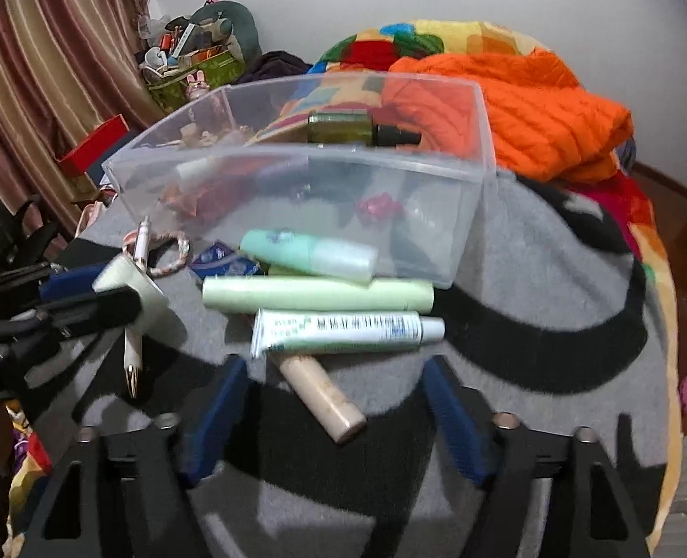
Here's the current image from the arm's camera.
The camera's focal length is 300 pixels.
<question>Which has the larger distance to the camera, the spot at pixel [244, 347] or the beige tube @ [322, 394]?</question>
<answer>The spot at pixel [244, 347].</answer>
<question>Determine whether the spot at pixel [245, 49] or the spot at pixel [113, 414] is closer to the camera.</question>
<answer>The spot at pixel [113, 414].</answer>
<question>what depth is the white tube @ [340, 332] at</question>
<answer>4.7 inches.</answer>
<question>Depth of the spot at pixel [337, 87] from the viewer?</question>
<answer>8.9 inches.</answer>
